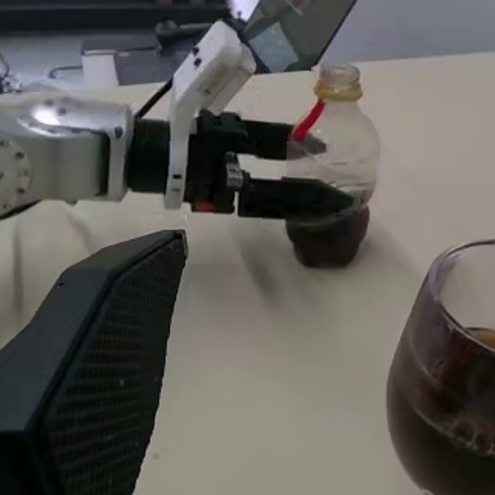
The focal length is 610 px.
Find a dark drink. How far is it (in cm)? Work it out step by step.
Pixel: (324, 242)
Edges: (294, 246), (365, 235)
Size in pixels = √((365 - 294)² + (246 - 235)²) = 72 px
True size ≈ 5.2 cm
Depth = focal length · true size / size in pixels = 610 · 5.2 / 72 = 44.1 cm
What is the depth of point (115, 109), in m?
0.364
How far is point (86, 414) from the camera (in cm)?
6.5
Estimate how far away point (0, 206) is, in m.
0.339
